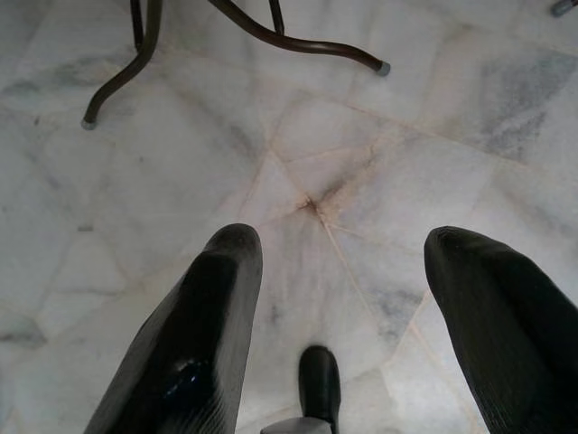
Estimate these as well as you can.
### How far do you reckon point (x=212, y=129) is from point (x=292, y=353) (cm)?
47.7 centimeters.

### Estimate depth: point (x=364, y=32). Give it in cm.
77.8 centimeters.

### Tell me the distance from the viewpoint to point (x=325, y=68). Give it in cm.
76.6 centimeters.

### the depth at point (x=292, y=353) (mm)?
663 millimeters.

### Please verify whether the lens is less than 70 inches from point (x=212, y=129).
Yep.

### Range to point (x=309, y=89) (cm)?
75.9 centimeters.

